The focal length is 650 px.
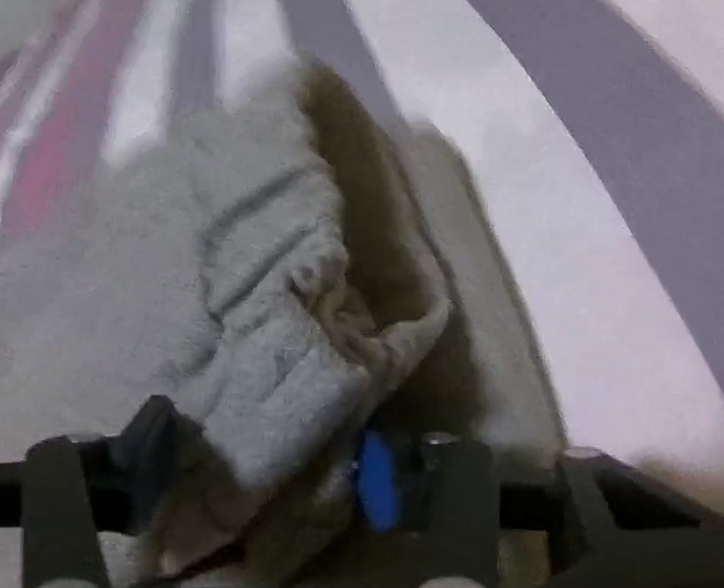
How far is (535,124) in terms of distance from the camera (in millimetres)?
231

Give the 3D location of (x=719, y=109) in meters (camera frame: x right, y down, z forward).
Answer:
(0.118, -0.057, 0.188)

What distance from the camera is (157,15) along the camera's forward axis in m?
0.646

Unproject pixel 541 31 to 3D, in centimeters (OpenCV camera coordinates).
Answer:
(7.9, -11.0, 26.4)

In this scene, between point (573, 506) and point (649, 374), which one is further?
point (649, 374)

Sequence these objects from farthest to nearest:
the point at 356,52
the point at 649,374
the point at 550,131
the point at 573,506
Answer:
the point at 356,52, the point at 550,131, the point at 649,374, the point at 573,506

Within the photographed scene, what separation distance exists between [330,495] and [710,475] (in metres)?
0.085

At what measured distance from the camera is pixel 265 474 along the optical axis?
0.424 ft

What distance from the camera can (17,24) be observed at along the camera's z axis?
6.187 ft

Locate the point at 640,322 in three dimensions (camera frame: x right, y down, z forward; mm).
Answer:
(74, 8, 165)

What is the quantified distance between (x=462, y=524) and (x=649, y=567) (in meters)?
0.024

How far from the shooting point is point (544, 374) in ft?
0.556

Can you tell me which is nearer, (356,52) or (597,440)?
(597,440)

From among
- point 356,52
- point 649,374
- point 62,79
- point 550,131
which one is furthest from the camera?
point 62,79

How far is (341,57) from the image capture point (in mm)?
344

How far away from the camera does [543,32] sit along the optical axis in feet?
0.862

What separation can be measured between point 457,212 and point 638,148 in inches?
2.50

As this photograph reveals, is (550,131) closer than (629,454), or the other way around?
(629,454)

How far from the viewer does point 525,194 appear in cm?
21.4

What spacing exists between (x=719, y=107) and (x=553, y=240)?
0.242 feet

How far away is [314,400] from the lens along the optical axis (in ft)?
0.422

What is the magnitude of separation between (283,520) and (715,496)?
0.095 metres

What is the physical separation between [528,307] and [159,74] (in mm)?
423
